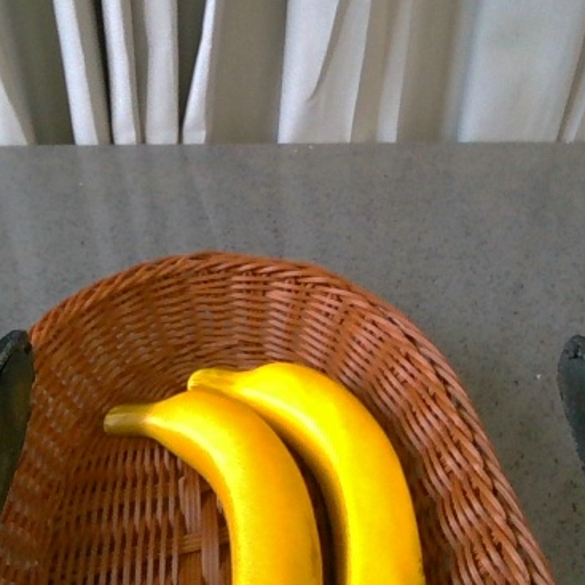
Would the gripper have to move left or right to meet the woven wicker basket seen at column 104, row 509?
left
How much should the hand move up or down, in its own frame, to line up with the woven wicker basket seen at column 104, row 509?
218 mm down
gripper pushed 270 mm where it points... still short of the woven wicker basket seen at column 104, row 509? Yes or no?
no
